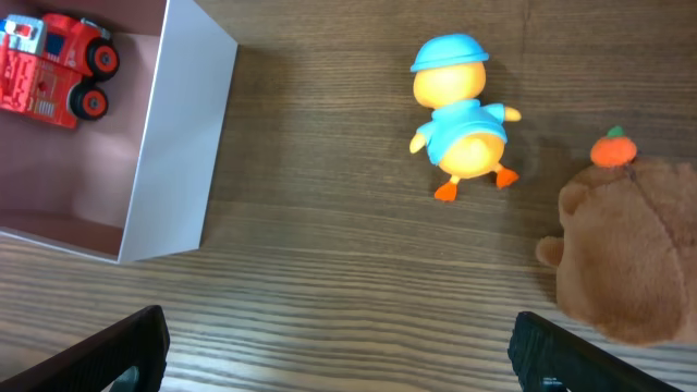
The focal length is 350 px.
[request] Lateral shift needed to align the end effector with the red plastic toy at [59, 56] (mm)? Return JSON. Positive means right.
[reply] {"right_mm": -240}
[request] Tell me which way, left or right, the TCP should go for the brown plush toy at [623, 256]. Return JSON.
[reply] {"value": "right"}
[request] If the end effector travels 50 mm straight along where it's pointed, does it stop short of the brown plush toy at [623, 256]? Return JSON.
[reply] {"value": true}
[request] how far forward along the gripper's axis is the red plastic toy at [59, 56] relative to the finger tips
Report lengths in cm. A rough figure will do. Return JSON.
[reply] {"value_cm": 24}
